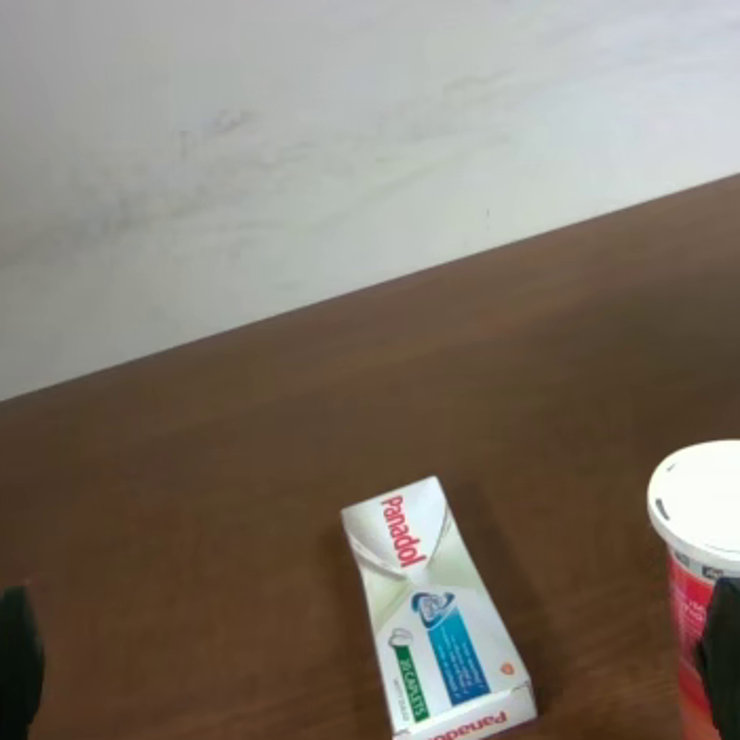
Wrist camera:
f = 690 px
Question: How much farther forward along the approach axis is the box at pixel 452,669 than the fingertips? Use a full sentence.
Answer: In the gripper's forward direction, the gap from the tips to the box at pixel 452,669 measures 10 cm.

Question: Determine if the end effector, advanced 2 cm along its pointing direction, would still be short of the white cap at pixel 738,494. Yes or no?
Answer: Yes

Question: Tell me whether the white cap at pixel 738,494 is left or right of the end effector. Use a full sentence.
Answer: Measured against the claw, the white cap at pixel 738,494 lies right.

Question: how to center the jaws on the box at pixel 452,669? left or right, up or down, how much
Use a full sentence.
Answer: Lining the jaws up with the box at pixel 452,669 requires a translation of 3 cm to the right and 13 cm down.

